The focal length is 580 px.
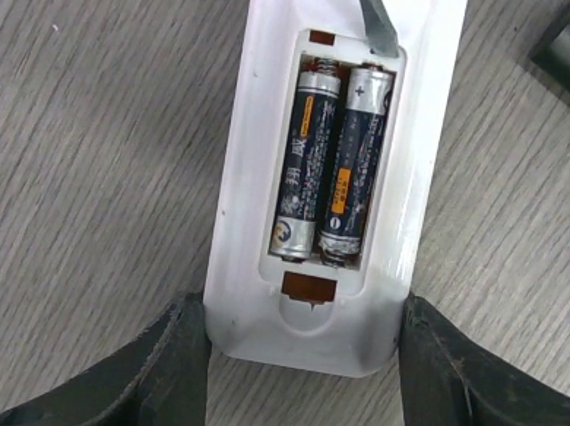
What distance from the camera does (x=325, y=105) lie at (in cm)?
12.8

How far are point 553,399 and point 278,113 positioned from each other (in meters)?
0.08

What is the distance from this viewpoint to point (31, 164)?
0.498 feet

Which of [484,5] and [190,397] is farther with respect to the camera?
[484,5]

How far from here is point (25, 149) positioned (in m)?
0.15

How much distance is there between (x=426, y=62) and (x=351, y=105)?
19mm

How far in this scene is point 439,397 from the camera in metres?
0.09

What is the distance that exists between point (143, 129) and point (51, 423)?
0.09 metres

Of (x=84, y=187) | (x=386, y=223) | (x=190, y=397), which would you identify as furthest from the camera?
(x=84, y=187)

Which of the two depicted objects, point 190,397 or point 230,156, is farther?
point 230,156

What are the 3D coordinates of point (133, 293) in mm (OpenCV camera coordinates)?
(-40, 22, 154)

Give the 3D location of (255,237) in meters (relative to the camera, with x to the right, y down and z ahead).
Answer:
(-0.007, 0.006, 0.132)

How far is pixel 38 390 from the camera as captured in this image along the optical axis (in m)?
0.16

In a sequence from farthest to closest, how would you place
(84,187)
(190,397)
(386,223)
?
(84,187) > (386,223) > (190,397)

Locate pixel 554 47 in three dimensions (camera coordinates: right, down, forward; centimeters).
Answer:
(6.2, -3.8, 13.0)

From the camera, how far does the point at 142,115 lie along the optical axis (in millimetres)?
149

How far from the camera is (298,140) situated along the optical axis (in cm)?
13.0

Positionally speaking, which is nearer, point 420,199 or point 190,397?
point 190,397

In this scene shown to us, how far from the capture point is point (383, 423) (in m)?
0.15

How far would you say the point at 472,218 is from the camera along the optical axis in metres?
0.15
